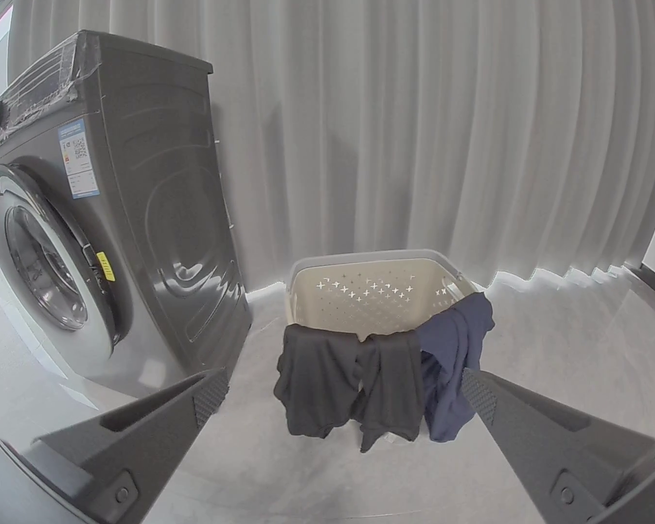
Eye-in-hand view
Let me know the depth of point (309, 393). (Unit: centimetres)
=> around 41.4 cm
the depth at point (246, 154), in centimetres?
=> around 79.3 cm
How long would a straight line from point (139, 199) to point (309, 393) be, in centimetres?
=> around 43.3 cm
